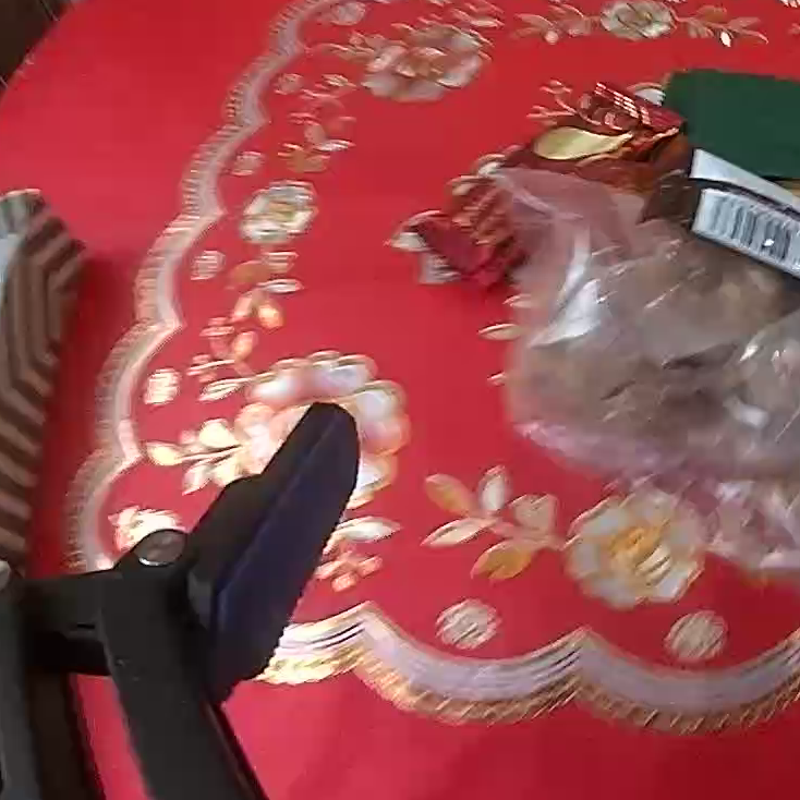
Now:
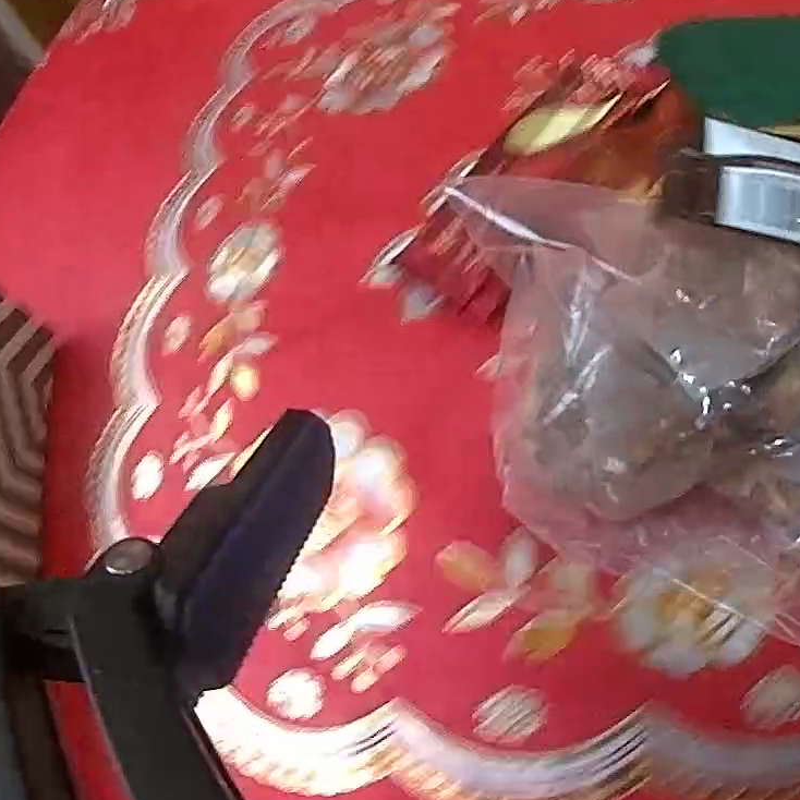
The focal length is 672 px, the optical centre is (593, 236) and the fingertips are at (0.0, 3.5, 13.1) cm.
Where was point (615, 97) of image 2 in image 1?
[629, 131]
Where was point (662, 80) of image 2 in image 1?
[673, 122]
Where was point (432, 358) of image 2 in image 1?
[440, 316]
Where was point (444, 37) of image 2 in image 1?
[483, 46]
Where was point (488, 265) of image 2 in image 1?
[499, 243]
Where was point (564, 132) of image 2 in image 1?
[581, 151]
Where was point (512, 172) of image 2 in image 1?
[533, 167]
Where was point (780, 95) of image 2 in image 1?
[764, 147]
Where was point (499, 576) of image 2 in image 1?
[474, 505]
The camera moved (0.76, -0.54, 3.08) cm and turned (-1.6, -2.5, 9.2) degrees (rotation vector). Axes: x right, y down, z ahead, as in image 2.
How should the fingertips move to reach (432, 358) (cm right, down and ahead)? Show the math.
In image 1: (440, 316)
Lens distortion: small
Without the rotation = (440, 316) rotated by (1.6, 2.5, -9.2) degrees = (484, 317)
Parallax in x = 484 - 432 = 52 px
Pixels from centre = 484 - 593 = -109 px
Depth = (focal length * move right - pixels from centre * move ahead) / parallax = (672 * 0.76 - (-109) * 3.08) / 52 = (510.72 - (-335.72)) / 52 = 846.44 / 52 = 16.3 cm
Right of the camera = (x - centre x) * depth / focal length = (432 - 593) * 16.3 / 672 = -3.9 cm
Down from the camera = (y - centre y) * depth / focal length = (358 - 236) * 16.3 / 672 = 3.0 cm
From the fingertips = (right, down, depth) - fingertips = (-3.9, 3.0, 16.3) - (0.0, 3.5, 13.1) = (-3.9, -0.5, 3.2) cm
Would the fingertips close on that exact spot? no
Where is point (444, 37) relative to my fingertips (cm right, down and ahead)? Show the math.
In image 1: (483, 46)
Lens distortion: small
Without the rotation = (483, 46) rotated by (1.6, 2.5, -9.2) degrees = (482, 45)
Parallax in x = 482 - 444 = 38 px
Pixels from centre = 482 - 593 = -111 px
Depth = (focal length * move right - pixels from centre * move ahead) / parallax = (672 * 0.76 - (-111) * 3.08) / 38 = (510.72 - (-341.88)) / 38 = 852.6 / 38 = 22.4 cm
Right of the camera ≈ -5.2 cm
Down from the camera ≈ -7.0 cm
From the fingertips = (right, down, depth) - fingertips = (-5.2, -7.0, 22.4) - (0.0, 3.5, 13.1) = (-5.2, -10.5, 9.3) cm
Would the fingertips close on that exact spot? no
